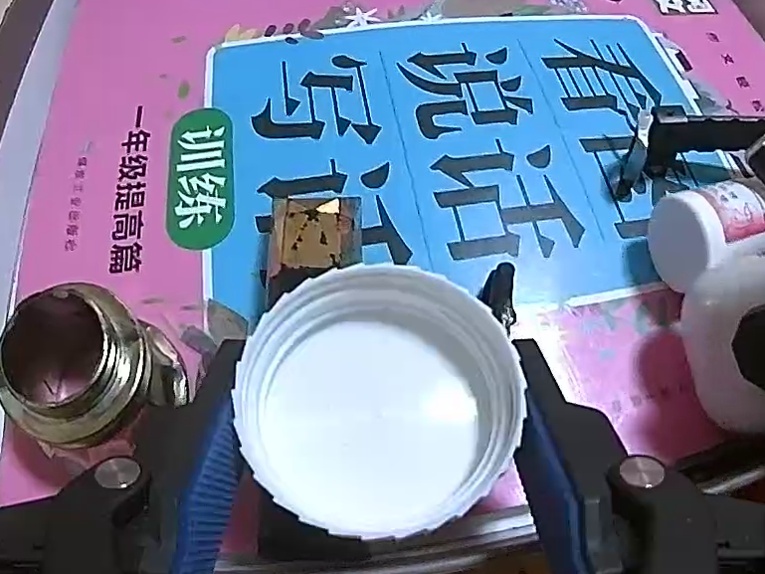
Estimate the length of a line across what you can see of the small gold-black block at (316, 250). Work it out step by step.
True size ≈ 2.1 cm
Endpoints: (267, 252), (360, 250)
Apparent size = √((360 − 267)² + (252 − 250)²) = 93 px
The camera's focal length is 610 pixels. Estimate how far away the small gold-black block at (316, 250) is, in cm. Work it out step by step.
Distance = focal length × true size / apparent size = 610 × 2.1 / 93 = 13.8 cm
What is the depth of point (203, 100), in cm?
19.2
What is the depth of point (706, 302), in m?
0.124
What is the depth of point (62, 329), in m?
0.110
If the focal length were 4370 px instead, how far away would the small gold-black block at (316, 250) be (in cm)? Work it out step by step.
Distance = focal length × true size / apparent size = 4370 × 2.1 / 93 = 98.7 cm
